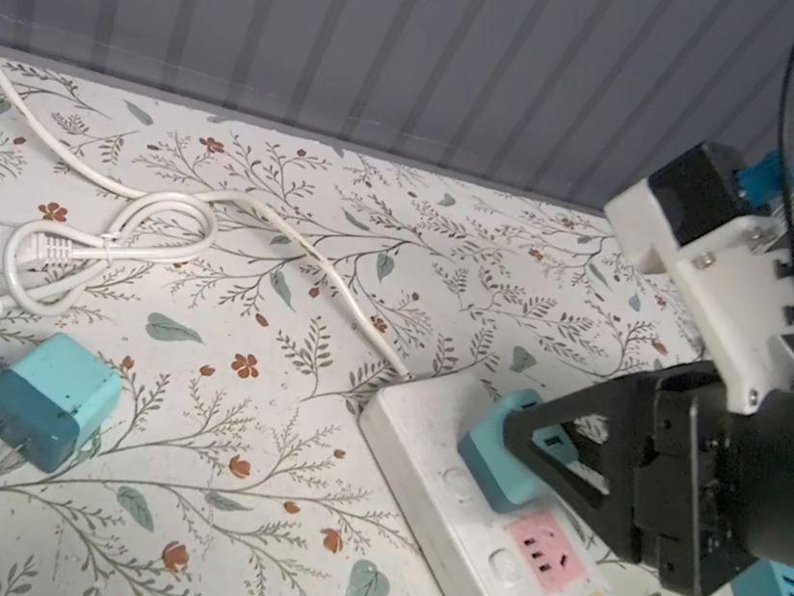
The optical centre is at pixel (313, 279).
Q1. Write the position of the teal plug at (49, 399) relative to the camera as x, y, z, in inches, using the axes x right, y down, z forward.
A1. [-4.5, 1.8, 10.8]

